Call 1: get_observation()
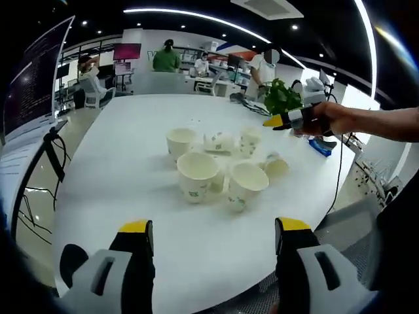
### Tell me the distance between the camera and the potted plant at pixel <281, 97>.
69.5 centimetres.

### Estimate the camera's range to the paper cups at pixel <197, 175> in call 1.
23.3 centimetres.

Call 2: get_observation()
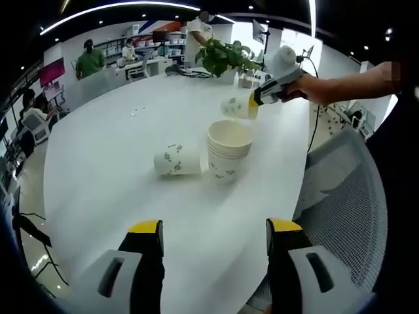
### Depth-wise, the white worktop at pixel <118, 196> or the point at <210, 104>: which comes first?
The white worktop at pixel <118, 196>.

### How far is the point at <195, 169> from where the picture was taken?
25.3 centimetres.

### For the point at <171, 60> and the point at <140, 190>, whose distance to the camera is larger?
The point at <171, 60>.

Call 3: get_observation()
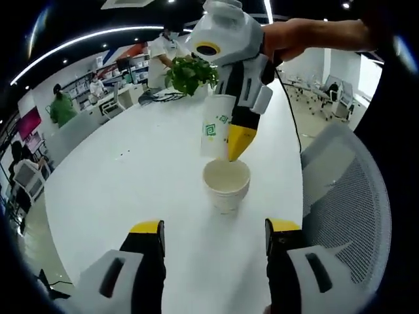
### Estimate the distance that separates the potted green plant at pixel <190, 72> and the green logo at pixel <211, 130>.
65.2 centimetres.

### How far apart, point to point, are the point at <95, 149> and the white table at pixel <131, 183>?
42.3 centimetres.

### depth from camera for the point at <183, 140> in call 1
32.2 centimetres.

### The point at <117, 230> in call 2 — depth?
17.3 centimetres.

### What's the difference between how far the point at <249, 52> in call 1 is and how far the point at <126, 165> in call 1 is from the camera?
436.0 centimetres.

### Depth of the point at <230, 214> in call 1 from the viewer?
26.3 centimetres.

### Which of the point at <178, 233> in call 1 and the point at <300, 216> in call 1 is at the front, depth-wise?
The point at <178, 233> in call 1.

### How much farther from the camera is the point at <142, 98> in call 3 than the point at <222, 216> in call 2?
68.3 centimetres.

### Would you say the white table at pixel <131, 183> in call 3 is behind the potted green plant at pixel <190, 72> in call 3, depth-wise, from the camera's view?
No.

